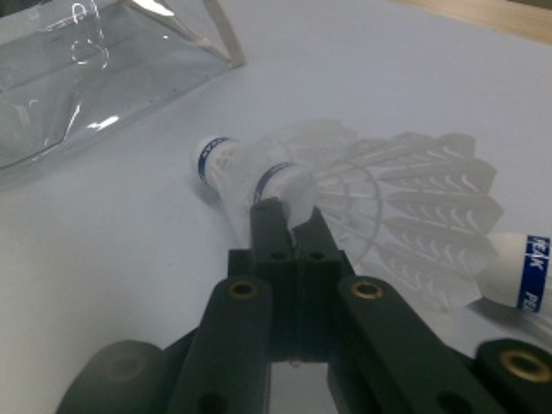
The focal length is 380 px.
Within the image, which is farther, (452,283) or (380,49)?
(380,49)

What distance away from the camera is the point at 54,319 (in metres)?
0.15

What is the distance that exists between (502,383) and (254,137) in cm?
17.9

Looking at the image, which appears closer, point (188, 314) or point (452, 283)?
point (452, 283)

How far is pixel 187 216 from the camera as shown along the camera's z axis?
0.589 feet

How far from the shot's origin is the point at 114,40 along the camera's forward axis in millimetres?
311

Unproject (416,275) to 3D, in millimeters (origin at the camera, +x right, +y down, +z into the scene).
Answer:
(46, 22, 126)

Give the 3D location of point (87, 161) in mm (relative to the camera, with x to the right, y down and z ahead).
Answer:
(-111, -27, 211)

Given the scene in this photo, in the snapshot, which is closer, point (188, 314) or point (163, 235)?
point (188, 314)

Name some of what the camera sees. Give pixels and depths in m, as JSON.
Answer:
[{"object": "stacked shuttlecocks", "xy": [366, 188], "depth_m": 0.138}]

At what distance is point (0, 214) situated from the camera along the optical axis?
0.616 ft

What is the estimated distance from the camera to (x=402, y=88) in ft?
0.77

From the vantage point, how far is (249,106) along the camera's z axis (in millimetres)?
236

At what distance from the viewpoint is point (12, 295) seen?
0.511ft

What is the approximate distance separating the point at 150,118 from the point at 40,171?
0.239 ft

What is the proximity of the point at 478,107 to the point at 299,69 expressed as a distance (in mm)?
113

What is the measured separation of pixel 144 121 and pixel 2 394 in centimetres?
16.1

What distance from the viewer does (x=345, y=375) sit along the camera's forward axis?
7.0 cm
